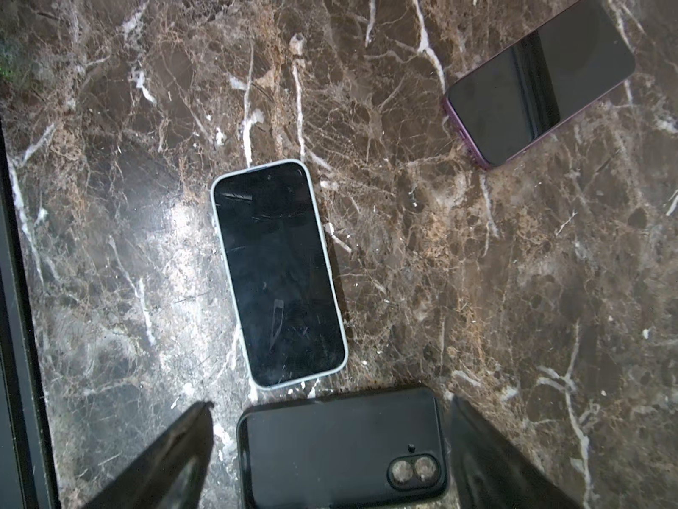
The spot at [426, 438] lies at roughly 0.21 m from the camera.
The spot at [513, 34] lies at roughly 0.24 m from the camera.
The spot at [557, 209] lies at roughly 0.23 m from the camera.
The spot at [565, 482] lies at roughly 0.23 m from the camera.
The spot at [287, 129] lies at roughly 0.22 m from the camera.
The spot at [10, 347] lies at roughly 0.20 m from the camera.
